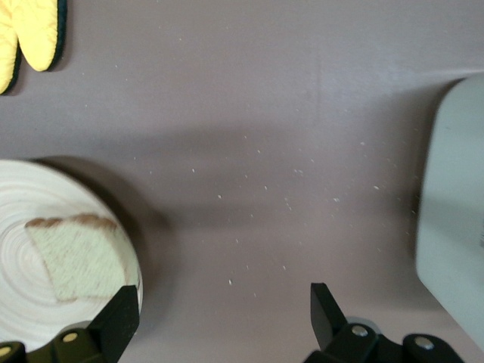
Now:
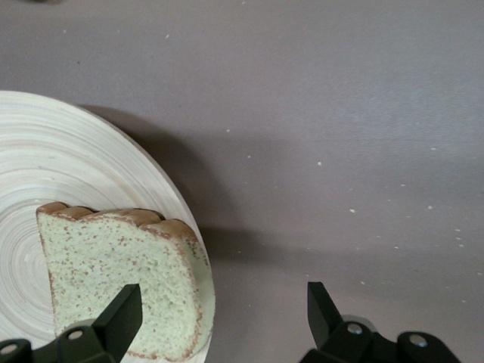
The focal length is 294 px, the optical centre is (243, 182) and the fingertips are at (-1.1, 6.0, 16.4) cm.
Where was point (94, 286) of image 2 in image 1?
[71, 262]
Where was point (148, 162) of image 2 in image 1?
[81, 188]
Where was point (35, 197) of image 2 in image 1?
[22, 218]
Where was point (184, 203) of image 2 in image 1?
[107, 207]
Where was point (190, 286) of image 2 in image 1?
[115, 255]
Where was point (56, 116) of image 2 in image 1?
[21, 170]
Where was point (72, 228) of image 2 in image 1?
[49, 232]
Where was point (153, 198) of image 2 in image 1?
[89, 207]
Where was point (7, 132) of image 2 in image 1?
out of view
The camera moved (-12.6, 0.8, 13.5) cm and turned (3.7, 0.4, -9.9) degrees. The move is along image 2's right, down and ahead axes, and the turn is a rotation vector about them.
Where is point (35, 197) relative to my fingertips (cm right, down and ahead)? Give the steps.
Same point in image 1: (22, 218)
Lens distortion: small, but there's too little parallax to triangulate reliably
Depth by eye ≈ 24.1 cm
Right of the camera ≈ -17.3 cm
Down from the camera ≈ 1.2 cm
From the fingertips = (right, down, depth) - fingertips = (-17.3, 1.2, 24.1) - (-1.1, 6.0, 16.4) = (-16.2, -4.8, 7.7) cm
Is that point where the fingertips would close? no
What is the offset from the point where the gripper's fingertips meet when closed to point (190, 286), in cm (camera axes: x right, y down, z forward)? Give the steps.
Same point in image 1: (115, 255)
Lens distortion: small
Without the rotation = (115, 255) rotated by (-3.7, -0.4, 9.9) degrees = (98, 252)
Disparity in x = 98 - 190 = -92 px
Pixels from centre = 98 - 243 = -145 px
Depth = (focal length × move right - pixels from centre × move ahead) / disparity = (294 × (-12.6) - (-145) × 13.5) / (-92) = (-3704.4 - (-1957.5)) / (-92) = -1746.9 / (-92) = 19.0 cm
Right of the camera = (x - centre x) × depth / focal length = (190 - 243) × 19.0 / 294 = -3.4 cm
Down from the camera = (y - centre y) × depth / focal length = (286 - 182) × 19.0 / 294 = 6.7 cm
From the fingertips = (right, down, depth) - fingertips = (-3.4, 6.7, 19.0) - (-1.1, 6.0, 16.4) = (-2.3, 0.7, 2.6) cm
Is that point where the fingertips would close? no
